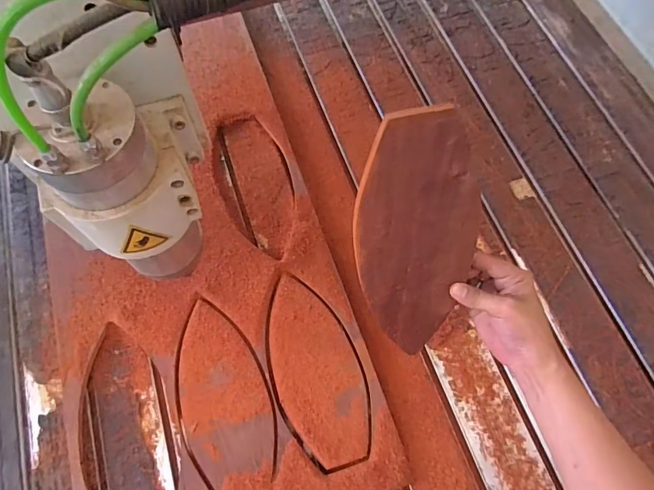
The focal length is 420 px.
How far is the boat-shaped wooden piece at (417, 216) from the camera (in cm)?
41.7
